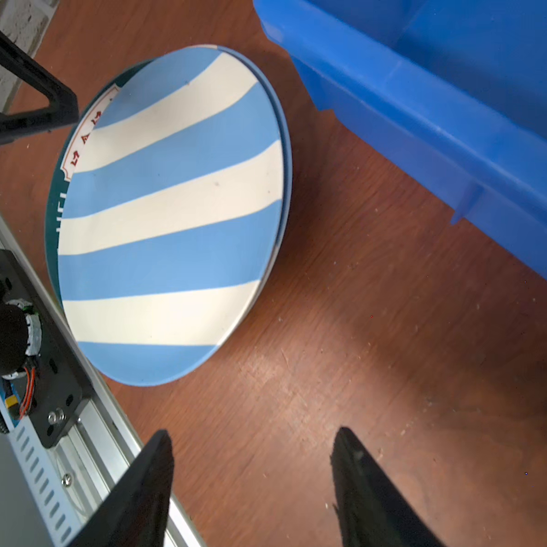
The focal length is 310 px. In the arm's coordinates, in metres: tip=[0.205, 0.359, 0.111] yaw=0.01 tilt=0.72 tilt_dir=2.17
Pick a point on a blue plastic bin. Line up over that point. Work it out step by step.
Blue plastic bin: at (541, 108)
Where the gripper would land: (322, 378)
Error right in the picture ≈ 0.110 m
Error up in the picture ≈ 0.126 m
Picture right, in the arm's axes = (cos(yaw), sin(yaw)) = (cos(0.01), sin(0.01)) = (1.000, 0.010)
Picture up, in the arm's axes = (-sin(yaw), cos(yaw)) = (-0.010, 1.000)
Move = error right × picture right + error up × picture up = 0.110 × (1.000, 0.010) + 0.126 × (-0.010, 1.000) = (0.109, 0.127) m
New position = tip + move = (0.205, 0.359) + (0.109, 0.127) = (0.314, 0.486) m
Distance to move = √(0.109² + 0.127²) = 0.167 m
Lined up before moving (within 0.02 m)? 0.167 ≥ 0.02, so no
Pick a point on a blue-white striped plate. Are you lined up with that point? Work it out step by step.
Blue-white striped plate: at (176, 206)
Where the gripper would land: (322, 378)
Error right in the picture ≈ -0.080 m
Error up in the picture ≈ 0.099 m
Picture right, in the arm's axes = (cos(yaw), sin(yaw)) = (cos(0.01), sin(0.01)) = (1.000, 0.010)
Picture up, in the arm's axes = (-sin(yaw), cos(yaw)) = (-0.010, 1.000)
Move = error right × picture right + error up × picture up = -0.080 × (1.000, 0.010) + 0.099 × (-0.010, 1.000) = (-0.081, 0.098) m
New position = tip + move = (0.205, 0.359) + (-0.081, 0.098) = (0.124, 0.457) m
Distance to move = √((-0.081)² + 0.098²) = 0.127 m
Lined up (within 0.02 m)? 0.127 ≥ 0.02, so no
